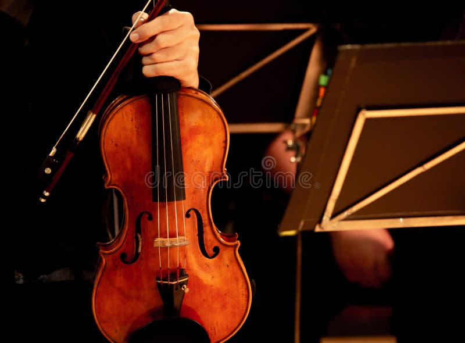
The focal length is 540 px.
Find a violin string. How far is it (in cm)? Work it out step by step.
Location: (174, 180)
Edge pixels: (169, 93), (178, 279)
Span in pixels = √((178 - 169)² + (279 - 93)²) = 186 px
Real span ≈ 23.5 cm
Depth = focal length · real span / span in pixels = 540 · 23.5 / 186 = 68.2 cm
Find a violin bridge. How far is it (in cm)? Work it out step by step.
Location: (170, 242)
Edge pixels: (153, 242), (188, 241)
Span in pixels = √((188 - 153)² + (242 - 241)²) = 35 px
Real span ≈ 4.4 cm
Depth = focal length · real span / span in pixels = 540 · 4.4 / 35 = 67.9 cm
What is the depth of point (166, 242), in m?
0.691
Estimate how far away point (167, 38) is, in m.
0.658
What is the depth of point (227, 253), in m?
0.710
